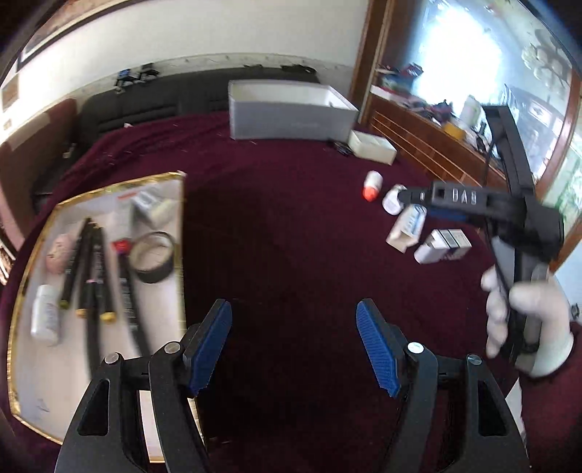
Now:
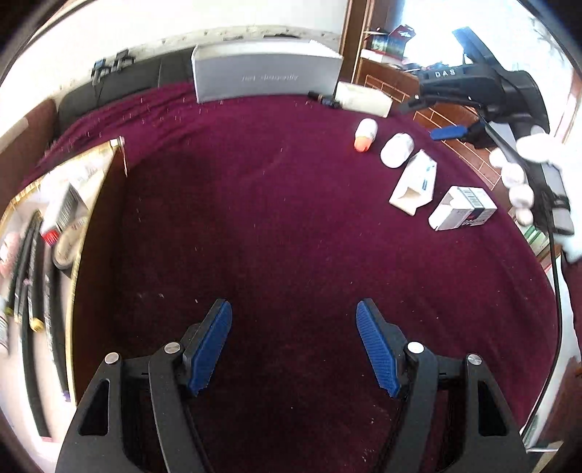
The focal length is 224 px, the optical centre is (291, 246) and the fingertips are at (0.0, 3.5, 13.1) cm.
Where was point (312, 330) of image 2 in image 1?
[319, 336]
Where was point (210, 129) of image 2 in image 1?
[251, 170]
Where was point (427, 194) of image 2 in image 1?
[415, 237]
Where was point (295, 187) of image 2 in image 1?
[320, 227]
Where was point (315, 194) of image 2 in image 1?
[334, 233]
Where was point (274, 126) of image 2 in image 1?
[301, 173]
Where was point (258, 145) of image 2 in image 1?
[290, 190]
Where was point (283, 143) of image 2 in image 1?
[309, 191]
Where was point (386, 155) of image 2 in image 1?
[387, 203]
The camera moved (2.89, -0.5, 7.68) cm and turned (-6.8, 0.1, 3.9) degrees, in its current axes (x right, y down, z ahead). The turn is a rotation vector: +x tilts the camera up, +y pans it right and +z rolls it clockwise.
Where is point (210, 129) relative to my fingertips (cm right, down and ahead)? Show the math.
Same point in image 1: (251, 170)
Lens distortion: too large to triangulate
Depth ≈ 25.2 cm
Right of the camera ≈ -10.7 cm
Down from the camera ≈ -15.4 cm
From the fingertips = (right, down, depth) - fingertips = (-10.7, -15.4, 25.2) - (0.0, 3.5, 13.1) = (-10.7, -18.9, 12.1) cm
Would closing now pinch that exact spot? no
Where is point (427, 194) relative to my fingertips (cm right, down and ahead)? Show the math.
Same point in image 1: (415, 237)
Lens distortion: too large to triangulate
Depth ≈ 18.5 cm
Right of the camera ≈ 13.2 cm
Down from the camera ≈ -5.1 cm
From the fingertips = (right, down, depth) - fingertips = (13.2, -5.1, 18.5) - (0.0, 3.5, 13.1) = (13.2, -8.6, 5.4) cm
Would closing now pinch that exact spot? no
